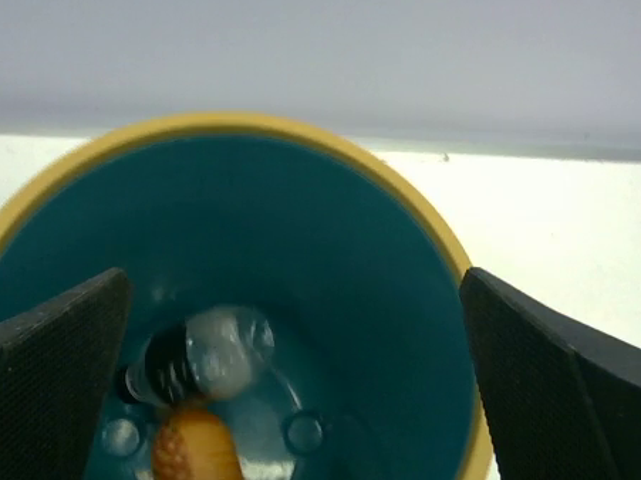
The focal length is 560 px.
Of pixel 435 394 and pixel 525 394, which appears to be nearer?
pixel 525 394

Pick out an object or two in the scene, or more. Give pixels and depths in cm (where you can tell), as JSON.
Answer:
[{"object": "bin", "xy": [338, 296], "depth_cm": 39.3}, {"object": "orange bottle", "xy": [199, 477], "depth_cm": 36.7}, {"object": "black label", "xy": [168, 362]}]

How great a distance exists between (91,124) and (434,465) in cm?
52.5

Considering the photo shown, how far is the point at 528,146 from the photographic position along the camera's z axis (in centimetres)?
73.3

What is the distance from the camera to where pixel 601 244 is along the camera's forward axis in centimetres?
67.3

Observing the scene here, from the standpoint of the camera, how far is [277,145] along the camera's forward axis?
31.2 cm

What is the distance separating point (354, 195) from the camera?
0.324 metres

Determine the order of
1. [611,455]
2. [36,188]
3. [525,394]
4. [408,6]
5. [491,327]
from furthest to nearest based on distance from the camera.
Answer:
1. [408,6]
2. [36,188]
3. [491,327]
4. [525,394]
5. [611,455]

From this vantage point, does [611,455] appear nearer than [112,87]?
Yes

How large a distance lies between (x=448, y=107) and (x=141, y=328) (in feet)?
1.449

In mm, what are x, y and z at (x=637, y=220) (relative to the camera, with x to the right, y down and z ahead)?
(407, -25, 705)

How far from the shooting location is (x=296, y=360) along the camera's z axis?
0.460 metres

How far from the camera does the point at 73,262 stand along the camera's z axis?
29.6 centimetres

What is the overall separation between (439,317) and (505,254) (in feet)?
1.214

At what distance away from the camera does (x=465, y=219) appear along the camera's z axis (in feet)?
2.144

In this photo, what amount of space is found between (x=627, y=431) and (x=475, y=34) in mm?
570

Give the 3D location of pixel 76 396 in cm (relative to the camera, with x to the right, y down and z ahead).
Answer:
(-5.3, 3.4, 12.0)

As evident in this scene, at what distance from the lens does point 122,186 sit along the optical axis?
299 millimetres
